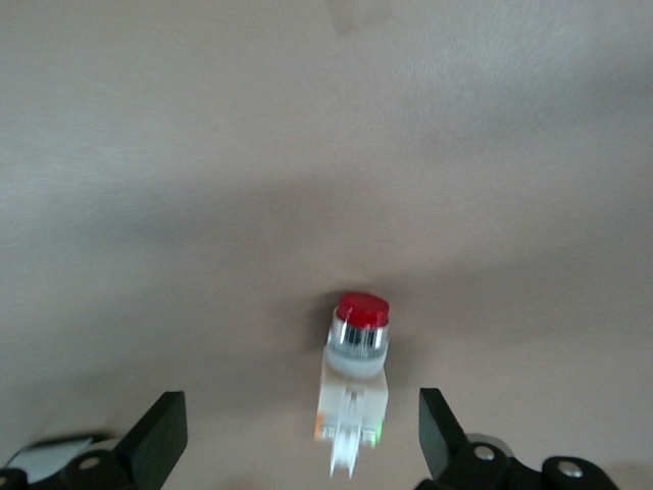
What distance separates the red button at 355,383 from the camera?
18 centimeters
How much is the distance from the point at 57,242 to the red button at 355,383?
16 centimeters
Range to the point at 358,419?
18 centimeters
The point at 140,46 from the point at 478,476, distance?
19 centimeters
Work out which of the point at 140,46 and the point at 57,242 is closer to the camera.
The point at 140,46
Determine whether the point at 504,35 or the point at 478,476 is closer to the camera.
The point at 478,476
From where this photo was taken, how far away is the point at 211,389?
21 centimeters
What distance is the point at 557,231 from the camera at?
18 centimeters
